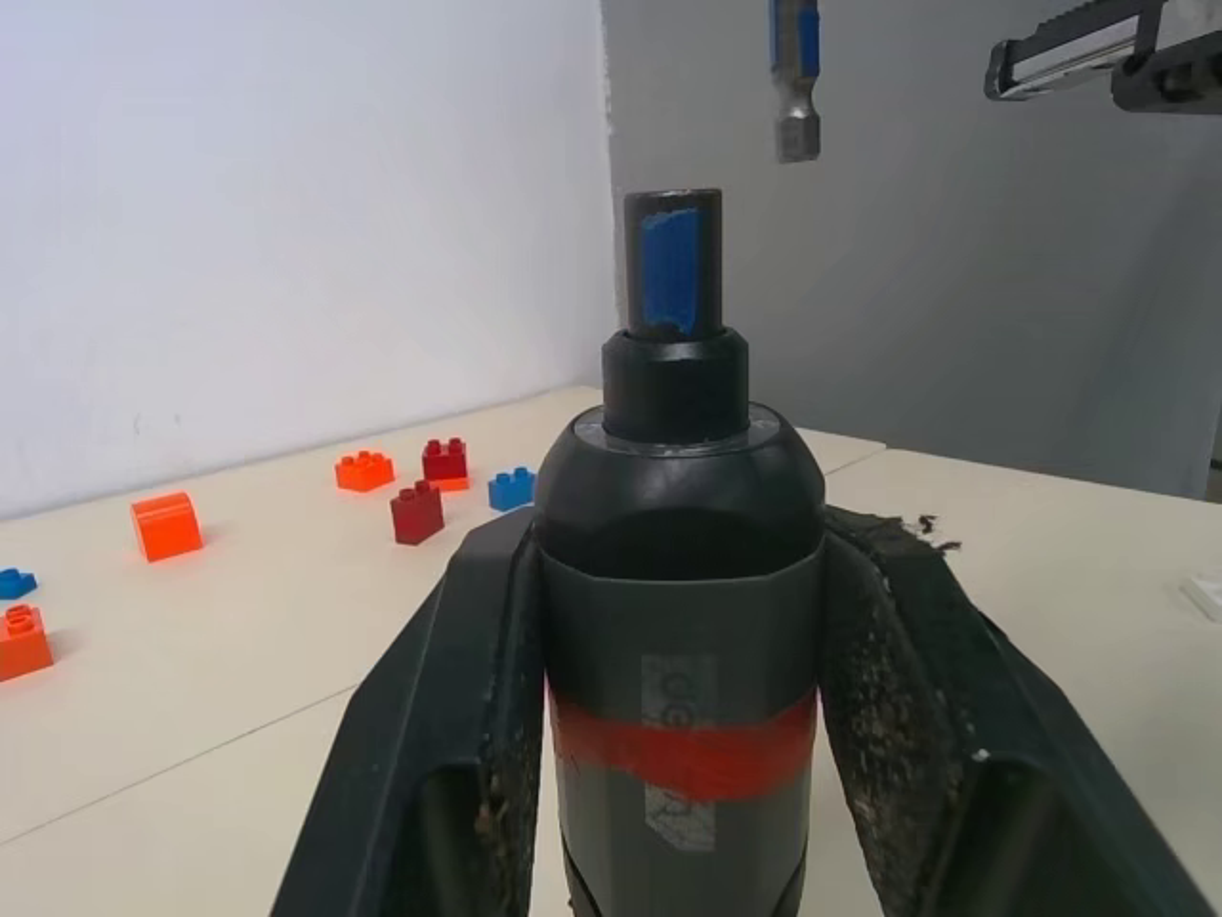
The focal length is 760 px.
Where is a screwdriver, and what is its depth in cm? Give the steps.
Pixel: (673, 633)
Endpoints: (537, 553), (823, 553)
Size in pixels = 823 - 537 = 286 px
Physical size ≈ 3.1 cm
Distance = focal length * physical size / size in pixels = 760 * 3.1 / 286 = 8.2 cm
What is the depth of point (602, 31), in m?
0.809
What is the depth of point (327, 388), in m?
0.685
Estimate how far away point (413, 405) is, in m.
0.749
